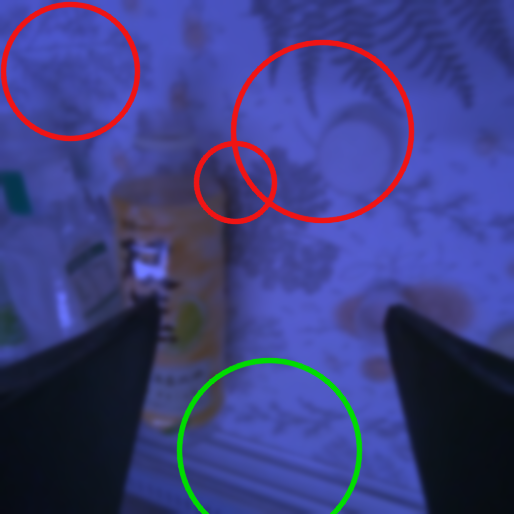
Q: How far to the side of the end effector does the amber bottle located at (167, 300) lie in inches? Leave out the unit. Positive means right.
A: -2.2
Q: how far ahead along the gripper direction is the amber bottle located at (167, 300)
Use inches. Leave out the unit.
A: 1.8
